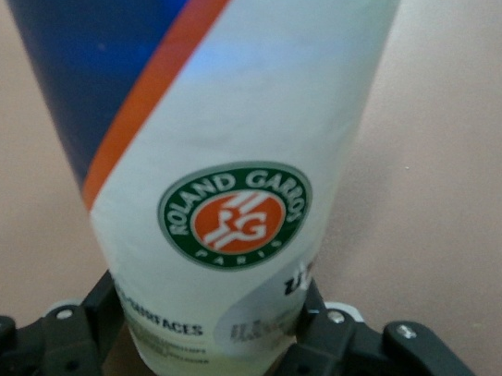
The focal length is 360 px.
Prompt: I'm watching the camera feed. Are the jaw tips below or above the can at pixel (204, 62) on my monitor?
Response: below

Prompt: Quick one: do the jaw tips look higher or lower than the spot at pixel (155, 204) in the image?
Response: lower

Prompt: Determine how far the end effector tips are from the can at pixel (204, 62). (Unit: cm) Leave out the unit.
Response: 13.6

